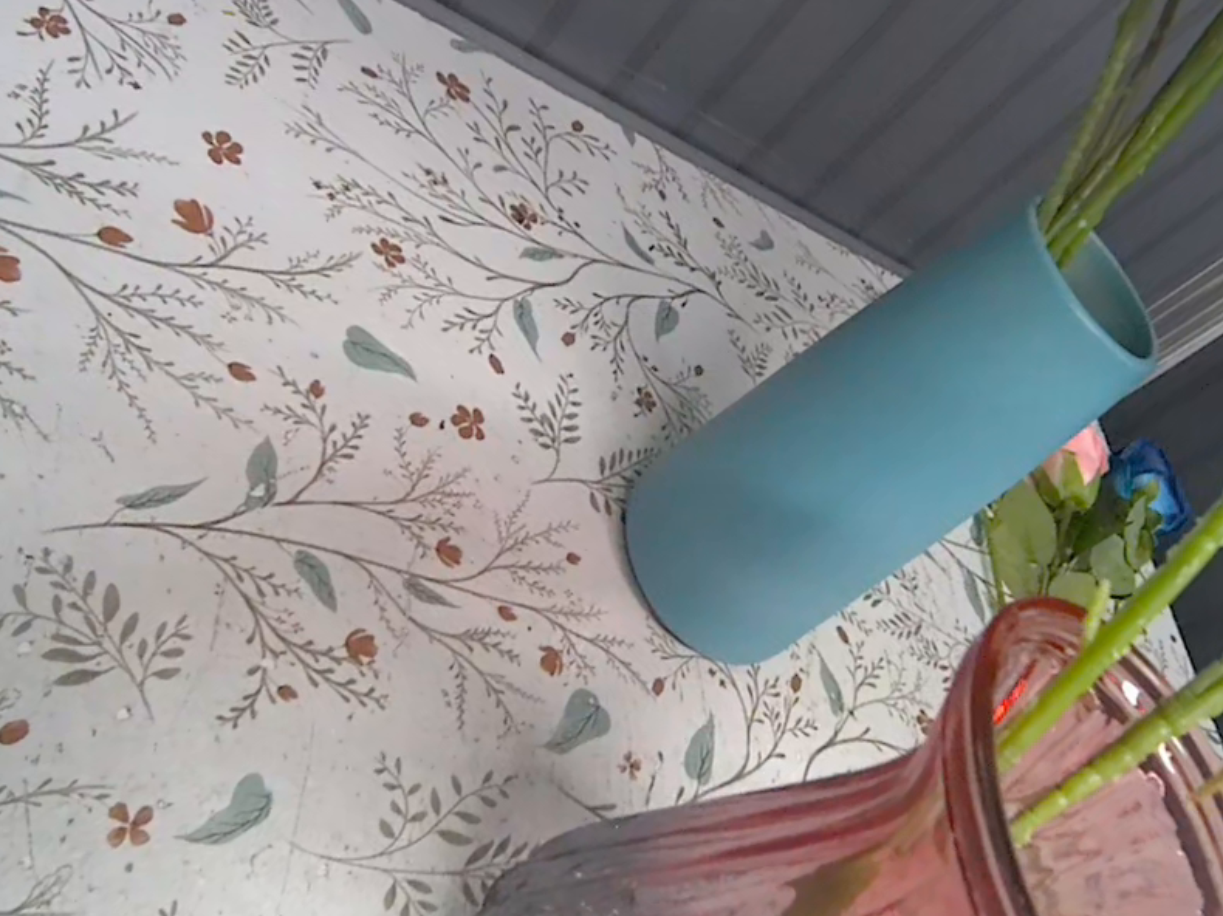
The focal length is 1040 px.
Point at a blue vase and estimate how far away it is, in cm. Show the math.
Location: (880, 438)
Endpoints: (647, 606), (1121, 268)
Apparent size = sqrt((1121 - 647)^2 + (606 - 268)^2) = 582 px
True size: about 22.4 cm
Depth = focal length * true size / apparent size = 1040 * 22.4 / 582 = 40.0 cm
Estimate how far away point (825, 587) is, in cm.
41.8
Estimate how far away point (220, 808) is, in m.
0.307
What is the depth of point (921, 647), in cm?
57.3
